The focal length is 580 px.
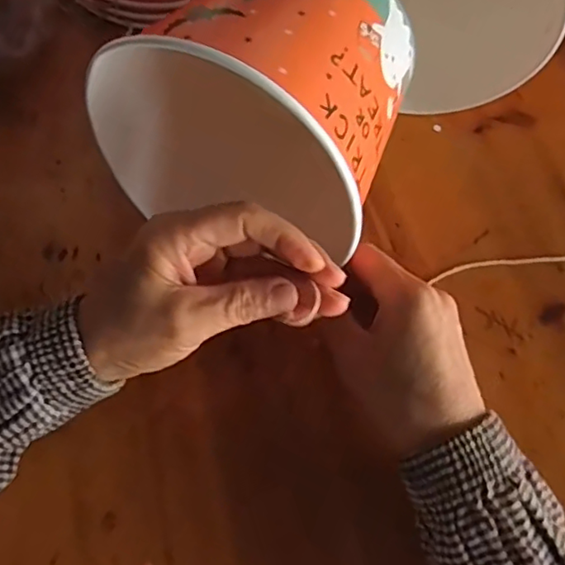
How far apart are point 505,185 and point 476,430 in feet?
0.657

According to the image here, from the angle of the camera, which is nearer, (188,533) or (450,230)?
(188,533)

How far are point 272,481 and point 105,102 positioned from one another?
22.7 centimetres

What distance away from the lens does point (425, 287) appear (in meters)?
0.292

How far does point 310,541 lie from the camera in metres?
0.319

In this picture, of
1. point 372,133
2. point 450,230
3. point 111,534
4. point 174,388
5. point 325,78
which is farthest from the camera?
point 450,230

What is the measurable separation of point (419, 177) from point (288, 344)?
156mm

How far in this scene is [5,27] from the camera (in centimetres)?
40.1

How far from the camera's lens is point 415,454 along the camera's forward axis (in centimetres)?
28.1

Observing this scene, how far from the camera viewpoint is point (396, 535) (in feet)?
1.043

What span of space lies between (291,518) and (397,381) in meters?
0.099

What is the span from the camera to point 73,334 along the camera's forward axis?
268 mm

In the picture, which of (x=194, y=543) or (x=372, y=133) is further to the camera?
(x=194, y=543)

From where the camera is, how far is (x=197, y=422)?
34.3cm

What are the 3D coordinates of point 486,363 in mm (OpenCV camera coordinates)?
(123, 48, 365)

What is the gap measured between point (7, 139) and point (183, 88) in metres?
0.147

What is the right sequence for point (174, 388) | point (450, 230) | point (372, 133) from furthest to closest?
point (450, 230) > point (174, 388) > point (372, 133)

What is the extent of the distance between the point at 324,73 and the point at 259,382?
182mm

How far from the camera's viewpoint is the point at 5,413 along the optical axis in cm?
26.8

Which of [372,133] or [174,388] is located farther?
[174,388]

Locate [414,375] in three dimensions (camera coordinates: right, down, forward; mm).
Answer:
(62, 43, 284)

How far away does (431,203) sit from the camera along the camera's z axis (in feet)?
1.328

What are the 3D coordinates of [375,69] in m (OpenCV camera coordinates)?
(0.047, -0.109, 0.290)
